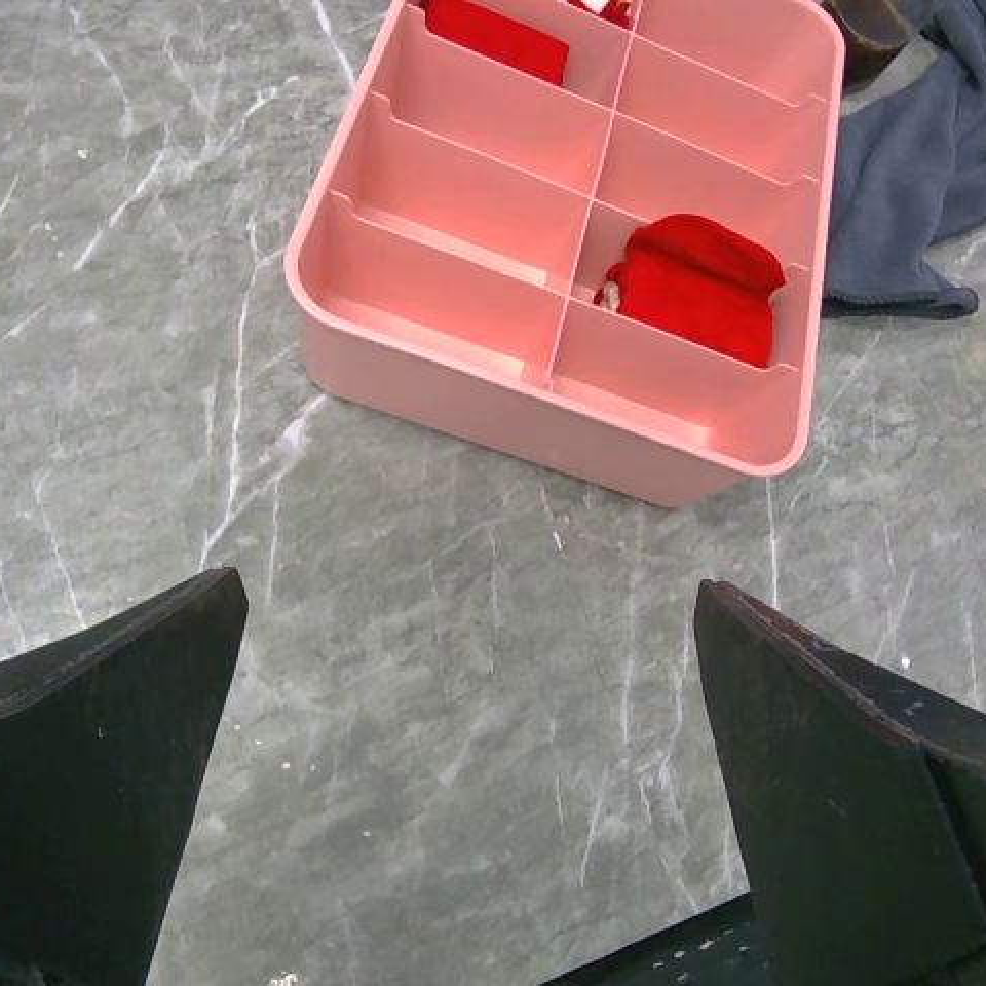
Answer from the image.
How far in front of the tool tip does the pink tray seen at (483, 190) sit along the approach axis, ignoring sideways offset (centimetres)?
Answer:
29.0 centimetres
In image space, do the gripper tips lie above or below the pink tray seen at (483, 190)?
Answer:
Below
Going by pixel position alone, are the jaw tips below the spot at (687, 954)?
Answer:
No
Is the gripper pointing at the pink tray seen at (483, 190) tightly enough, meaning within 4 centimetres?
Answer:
No
